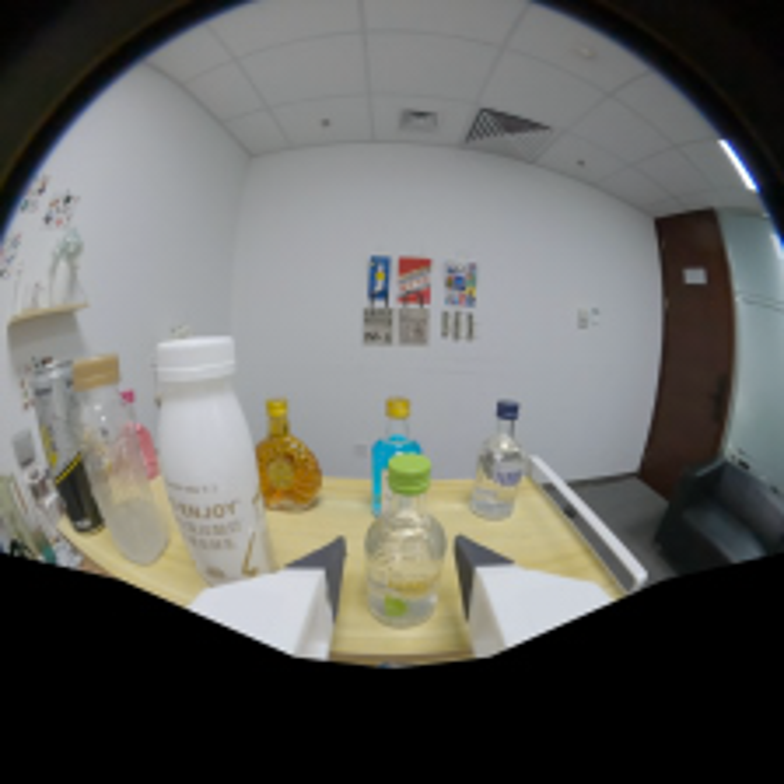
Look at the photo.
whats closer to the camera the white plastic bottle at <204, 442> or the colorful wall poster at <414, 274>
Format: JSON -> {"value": "white plastic bottle"}
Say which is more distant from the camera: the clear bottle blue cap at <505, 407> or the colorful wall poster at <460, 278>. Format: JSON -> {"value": "colorful wall poster"}
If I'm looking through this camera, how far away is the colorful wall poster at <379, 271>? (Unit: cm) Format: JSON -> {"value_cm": 178.8}
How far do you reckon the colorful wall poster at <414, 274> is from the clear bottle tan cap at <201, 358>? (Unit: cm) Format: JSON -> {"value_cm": 185.5}
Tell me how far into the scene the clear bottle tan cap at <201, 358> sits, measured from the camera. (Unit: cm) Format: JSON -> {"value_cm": 10.6}
